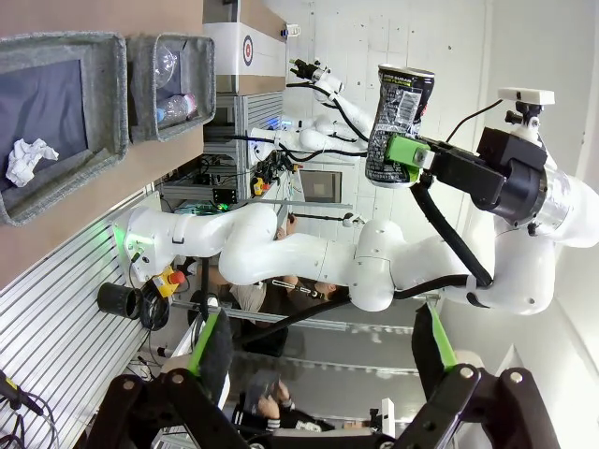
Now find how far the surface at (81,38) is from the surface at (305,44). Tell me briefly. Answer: 314.2 centimeters or so.
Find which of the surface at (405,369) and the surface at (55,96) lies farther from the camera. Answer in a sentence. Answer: It would be the surface at (405,369).
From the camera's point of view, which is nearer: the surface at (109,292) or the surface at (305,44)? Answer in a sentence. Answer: The surface at (109,292) is closest.
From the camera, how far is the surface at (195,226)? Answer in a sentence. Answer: The depth is 83.7 centimeters.
